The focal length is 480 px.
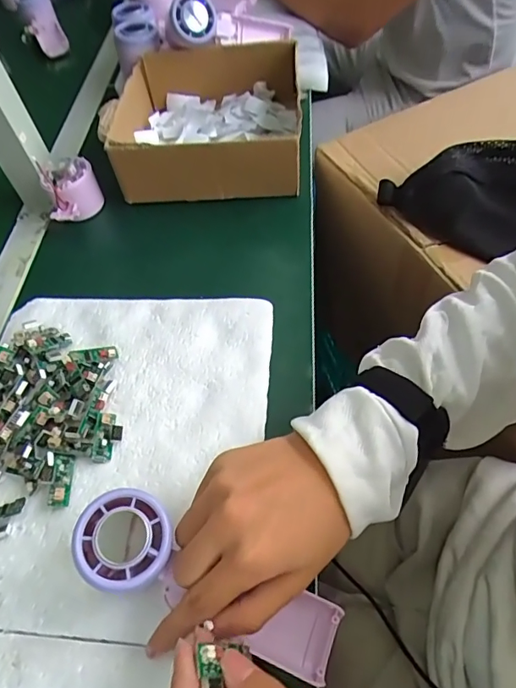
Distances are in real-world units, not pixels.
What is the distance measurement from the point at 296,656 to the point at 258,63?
0.593 meters

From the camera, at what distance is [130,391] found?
39.3 centimetres

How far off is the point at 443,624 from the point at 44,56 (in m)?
0.921

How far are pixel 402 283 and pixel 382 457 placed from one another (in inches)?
11.08

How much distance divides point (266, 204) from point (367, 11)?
1.212 ft

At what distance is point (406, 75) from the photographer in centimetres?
84.1

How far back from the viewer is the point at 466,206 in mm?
452

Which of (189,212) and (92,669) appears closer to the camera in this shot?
(92,669)

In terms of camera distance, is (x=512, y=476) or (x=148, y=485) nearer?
(x=148, y=485)

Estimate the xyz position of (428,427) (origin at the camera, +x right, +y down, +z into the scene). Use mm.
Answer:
(109, 53, 308)

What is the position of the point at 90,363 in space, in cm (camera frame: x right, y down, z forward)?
(-14.0, 1.6, 39.5)

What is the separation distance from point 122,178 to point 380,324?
1.132 feet

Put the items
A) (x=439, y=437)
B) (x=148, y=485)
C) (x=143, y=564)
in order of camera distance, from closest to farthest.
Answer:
(x=143, y=564)
(x=439, y=437)
(x=148, y=485)

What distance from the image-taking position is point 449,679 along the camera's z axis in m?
0.360

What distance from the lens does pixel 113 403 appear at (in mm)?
386

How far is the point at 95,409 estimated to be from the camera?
37.5 centimetres

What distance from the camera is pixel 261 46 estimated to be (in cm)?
55.8

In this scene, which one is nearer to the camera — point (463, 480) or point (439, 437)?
point (439, 437)

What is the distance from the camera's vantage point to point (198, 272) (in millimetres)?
592

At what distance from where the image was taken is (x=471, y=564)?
1.283 feet

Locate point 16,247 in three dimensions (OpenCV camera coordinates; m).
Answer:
(-0.261, -0.104, 0.510)

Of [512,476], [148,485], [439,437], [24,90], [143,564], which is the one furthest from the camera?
[24,90]

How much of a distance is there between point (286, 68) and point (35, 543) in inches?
21.63
